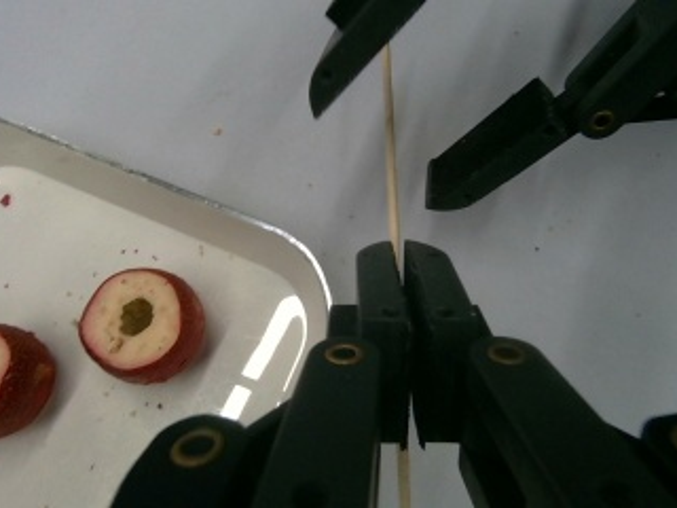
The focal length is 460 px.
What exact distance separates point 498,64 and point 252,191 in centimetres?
10.5

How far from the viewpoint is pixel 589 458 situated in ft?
0.158

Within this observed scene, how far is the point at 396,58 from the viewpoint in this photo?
0.176 meters

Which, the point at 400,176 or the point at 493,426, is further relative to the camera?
the point at 400,176

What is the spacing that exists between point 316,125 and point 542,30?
0.099 meters

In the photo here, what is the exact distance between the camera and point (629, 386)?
0.434ft

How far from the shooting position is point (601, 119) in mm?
107

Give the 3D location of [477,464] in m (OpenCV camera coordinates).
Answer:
(0.021, 0.031, 0.068)

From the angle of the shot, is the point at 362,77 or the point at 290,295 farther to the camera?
the point at 362,77

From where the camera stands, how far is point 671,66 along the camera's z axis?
0.309 ft

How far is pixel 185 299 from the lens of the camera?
4.88 inches

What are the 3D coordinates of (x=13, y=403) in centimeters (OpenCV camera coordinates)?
(-8.2, 3.8, 11.7)

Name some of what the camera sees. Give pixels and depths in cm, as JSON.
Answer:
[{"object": "white tray", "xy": [252, 227], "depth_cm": 13.4}]

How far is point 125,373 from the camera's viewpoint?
11.6cm

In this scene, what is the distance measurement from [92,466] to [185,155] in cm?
10.1

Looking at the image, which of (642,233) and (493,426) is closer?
(493,426)

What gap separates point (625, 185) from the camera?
0.155 metres

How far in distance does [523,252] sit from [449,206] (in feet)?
0.118
